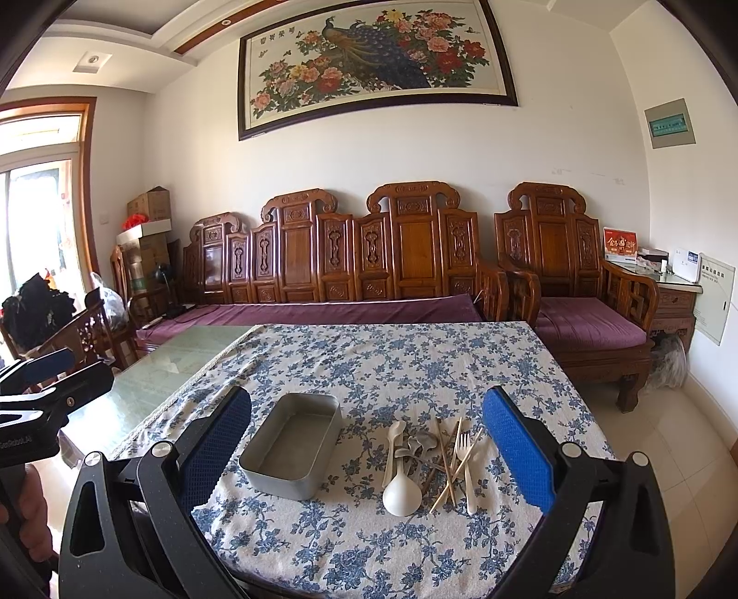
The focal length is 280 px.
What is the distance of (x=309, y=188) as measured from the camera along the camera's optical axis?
5.331ft

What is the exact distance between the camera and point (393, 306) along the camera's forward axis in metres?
1.453

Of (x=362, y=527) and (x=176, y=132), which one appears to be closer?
(x=362, y=527)

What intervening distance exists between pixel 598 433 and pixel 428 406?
14.10 inches

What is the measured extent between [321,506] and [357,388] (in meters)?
0.310

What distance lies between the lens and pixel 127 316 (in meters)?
1.424

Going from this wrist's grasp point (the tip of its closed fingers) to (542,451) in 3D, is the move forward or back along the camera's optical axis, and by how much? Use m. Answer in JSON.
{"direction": "back", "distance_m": 0.066}

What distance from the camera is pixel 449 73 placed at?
1185 mm

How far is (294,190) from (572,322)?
1691 mm

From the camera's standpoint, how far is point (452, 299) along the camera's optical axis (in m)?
1.453

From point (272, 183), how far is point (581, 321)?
1910mm

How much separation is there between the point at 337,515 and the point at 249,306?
5.234 ft

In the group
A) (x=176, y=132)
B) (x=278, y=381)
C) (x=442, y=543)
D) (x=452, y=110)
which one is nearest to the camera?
(x=442, y=543)

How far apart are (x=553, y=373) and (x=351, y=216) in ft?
4.431

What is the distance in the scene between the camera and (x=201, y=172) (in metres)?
1.717

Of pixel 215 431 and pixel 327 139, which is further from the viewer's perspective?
pixel 327 139

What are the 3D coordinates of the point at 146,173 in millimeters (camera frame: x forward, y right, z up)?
(1808, -2054, 1282)

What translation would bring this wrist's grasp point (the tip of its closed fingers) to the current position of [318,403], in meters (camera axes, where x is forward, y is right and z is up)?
(0.401, -0.096, -0.145)

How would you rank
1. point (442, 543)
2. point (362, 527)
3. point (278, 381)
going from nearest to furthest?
point (442, 543) < point (362, 527) < point (278, 381)

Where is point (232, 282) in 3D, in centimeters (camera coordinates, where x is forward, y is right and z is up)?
(181.8, -93.6, 20.2)

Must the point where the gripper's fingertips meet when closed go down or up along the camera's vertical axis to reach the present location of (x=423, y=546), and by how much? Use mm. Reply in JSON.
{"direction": "down", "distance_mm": 261}

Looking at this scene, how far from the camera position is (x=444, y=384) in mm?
605

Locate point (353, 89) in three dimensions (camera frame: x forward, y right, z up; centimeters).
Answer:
(133.9, -8.6, 135.0)

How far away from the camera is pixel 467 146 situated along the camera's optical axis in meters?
1.352

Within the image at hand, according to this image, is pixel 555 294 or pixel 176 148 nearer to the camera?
pixel 555 294

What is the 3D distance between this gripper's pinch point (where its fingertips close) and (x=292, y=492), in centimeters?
32.4

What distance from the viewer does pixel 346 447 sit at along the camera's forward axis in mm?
456
